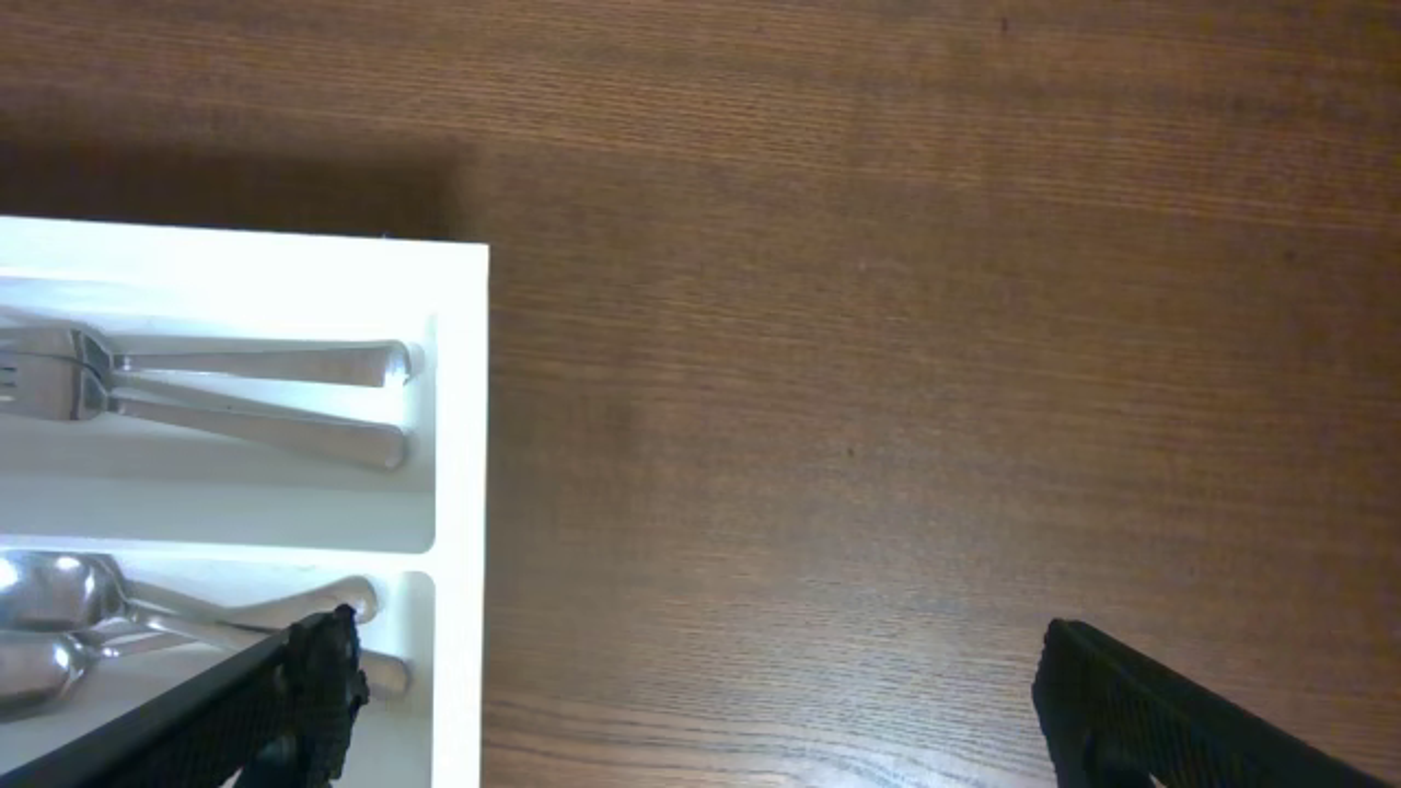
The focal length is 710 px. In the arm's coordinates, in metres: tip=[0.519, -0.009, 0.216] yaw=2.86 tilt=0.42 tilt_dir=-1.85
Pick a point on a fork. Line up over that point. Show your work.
Fork: pixel (51, 386)
Where the gripper would land: (696, 468)
Error right in the image ≈ -0.277 m
Error up in the image ≈ 0.033 m
Image right, in the arm's axes = (cos(yaw), sin(yaw)) = (cos(2.86), sin(2.86)) = (-0.961, 0.278)
Image up, in the arm's axes = (-sin(yaw), cos(yaw)) = (-0.278, -0.961)
Move = error right × image right + error up × image up = -0.277 × (-0.961, 0.278) + 0.033 × (-0.278, -0.961) = (0.257, -0.109) m
Goal = tip + move = (0.519, -0.009) + (0.257, -0.109) = (0.776, -0.118) m
Distance to move = √(0.257² + (-0.109)²) = 0.279 m
Already lined up (within 0.02 m)? 0.279 ≥ 0.02, so no
